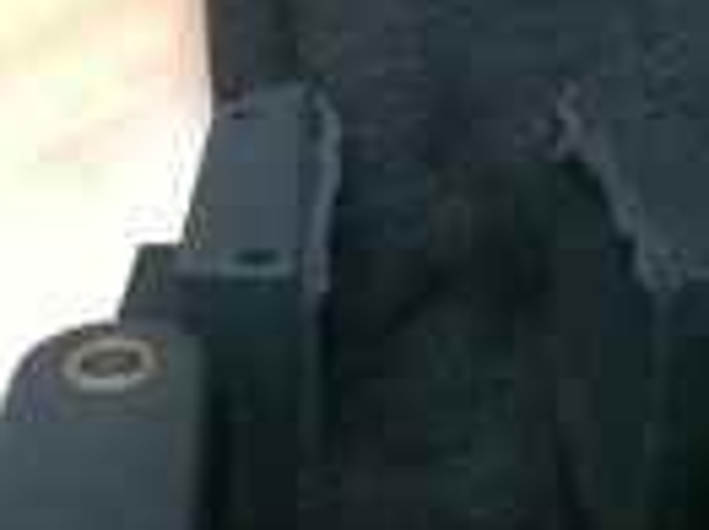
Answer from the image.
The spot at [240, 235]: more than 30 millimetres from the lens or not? yes
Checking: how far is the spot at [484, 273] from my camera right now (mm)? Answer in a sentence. The camera sees the spot at [484, 273] at a depth of 108 millimetres.
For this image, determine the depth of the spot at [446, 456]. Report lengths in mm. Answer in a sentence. Along the camera's viewing axis, the spot at [446, 456] is 104 millimetres out.
